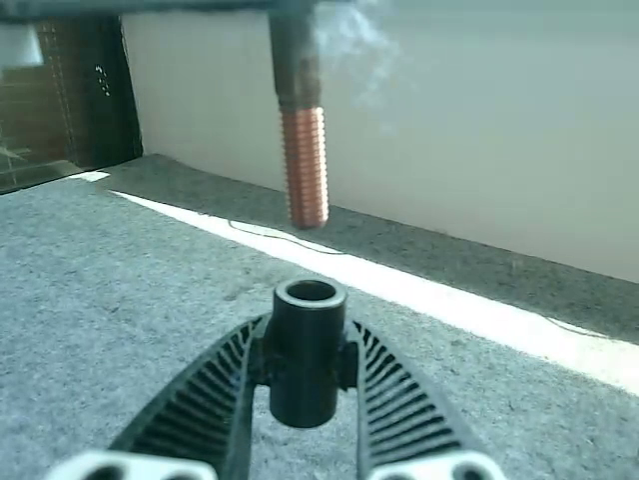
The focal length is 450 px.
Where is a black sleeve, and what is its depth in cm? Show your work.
Position in the image: (304, 345)
Edges: (294, 427), (310, 277)
Apparent size = sqrt((310 - 294)^2 + (427 - 277)^2) = 151 px
Physical size: about 4.0 cm
Depth = focal length * physical size / apparent size = 450 * 4.0 / 151 = 11.9 cm
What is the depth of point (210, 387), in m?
0.094
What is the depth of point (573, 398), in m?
0.294
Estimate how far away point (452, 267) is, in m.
0.442
